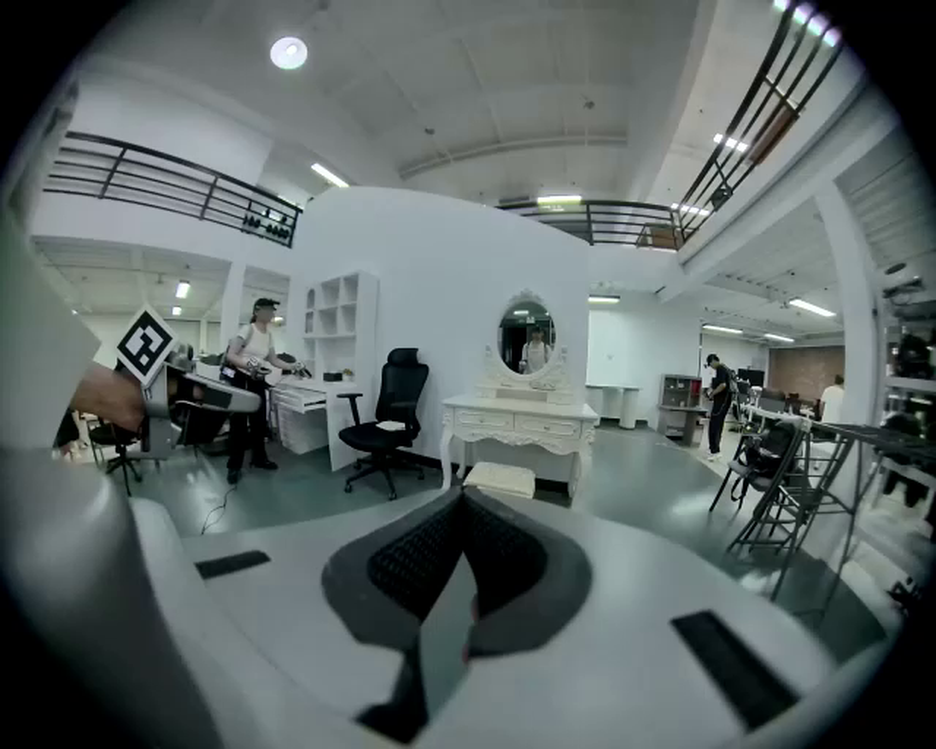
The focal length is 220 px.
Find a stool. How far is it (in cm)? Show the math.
Pixel: (500, 479)
Edge pixels: (470, 472), (535, 485)
Apparent size = √((535 - 470)² + (485 - 472)²) = 66 px
Actual size ≈ 35.6 cm
Depth = focal length × actual size / apparent size = 220 × 35.6 / 66 = 118.7 cm
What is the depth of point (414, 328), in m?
1.982
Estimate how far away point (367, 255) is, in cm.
212.5
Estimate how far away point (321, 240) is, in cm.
242.1
